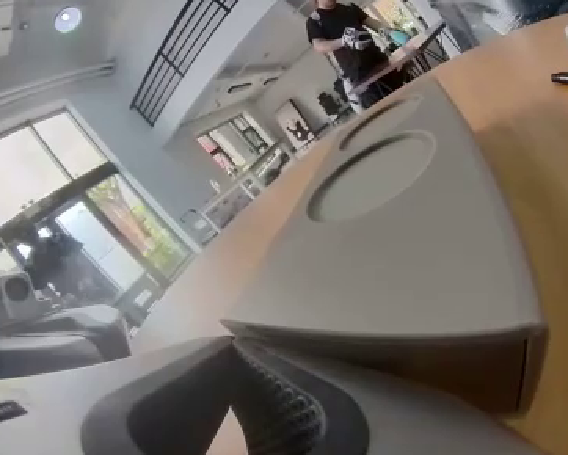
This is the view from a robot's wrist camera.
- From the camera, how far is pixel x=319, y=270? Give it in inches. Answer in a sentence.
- The camera is separated from pixel x=319, y=270 by 4.3 inches.
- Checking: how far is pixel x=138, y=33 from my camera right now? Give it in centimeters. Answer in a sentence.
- Pixel x=138, y=33 has a depth from the camera of 377.9 centimeters.
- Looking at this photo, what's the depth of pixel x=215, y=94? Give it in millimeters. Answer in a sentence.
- Looking through the camera, pixel x=215, y=94 is about 5244 millimeters away.
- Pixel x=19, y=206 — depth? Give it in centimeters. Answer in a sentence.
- The estimated depth of pixel x=19, y=206 from the camera is 274.6 centimeters.
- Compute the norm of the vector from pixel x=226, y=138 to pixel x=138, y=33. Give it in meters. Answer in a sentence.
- Measured point to point, pixel x=226, y=138 and pixel x=138, y=33 are 4.461 meters apart.
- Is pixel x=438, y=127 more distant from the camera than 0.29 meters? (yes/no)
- No.
